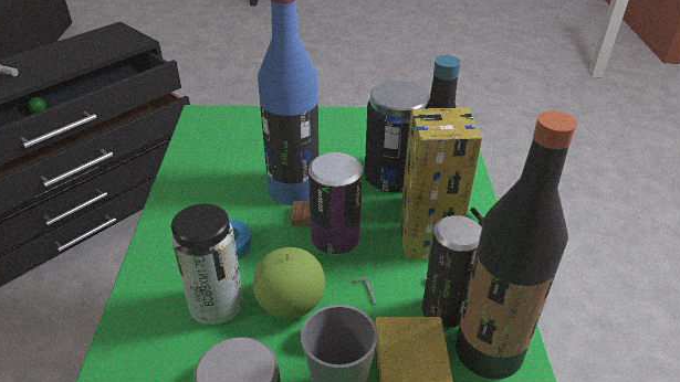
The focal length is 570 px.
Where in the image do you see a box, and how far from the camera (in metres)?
[437, 173], 0.656 metres

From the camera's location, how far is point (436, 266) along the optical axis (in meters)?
0.61

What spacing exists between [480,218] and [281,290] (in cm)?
31.5

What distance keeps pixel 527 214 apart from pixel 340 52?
226.9cm

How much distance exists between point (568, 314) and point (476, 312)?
1045mm

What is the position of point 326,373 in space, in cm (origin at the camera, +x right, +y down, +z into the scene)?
(-1.2, 16.5, 51.6)

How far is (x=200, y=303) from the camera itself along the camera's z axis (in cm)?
63.3

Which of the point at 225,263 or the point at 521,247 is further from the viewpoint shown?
the point at 225,263

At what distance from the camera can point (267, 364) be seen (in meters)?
0.58

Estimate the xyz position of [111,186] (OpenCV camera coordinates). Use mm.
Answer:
(-648, -14, 1653)

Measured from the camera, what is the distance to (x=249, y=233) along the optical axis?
75.3cm

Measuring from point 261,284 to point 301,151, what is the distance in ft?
0.69

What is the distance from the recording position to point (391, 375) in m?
0.58

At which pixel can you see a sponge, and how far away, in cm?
[414,372], 57.9 cm

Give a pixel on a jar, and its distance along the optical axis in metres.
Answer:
[208, 263], 0.594 metres

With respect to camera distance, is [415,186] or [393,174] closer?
[415,186]

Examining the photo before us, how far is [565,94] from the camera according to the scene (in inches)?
93.50

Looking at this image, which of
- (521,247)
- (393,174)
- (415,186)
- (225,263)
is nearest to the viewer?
(521,247)

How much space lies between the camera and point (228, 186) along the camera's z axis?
0.86m

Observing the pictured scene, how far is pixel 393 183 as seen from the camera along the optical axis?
0.83 m
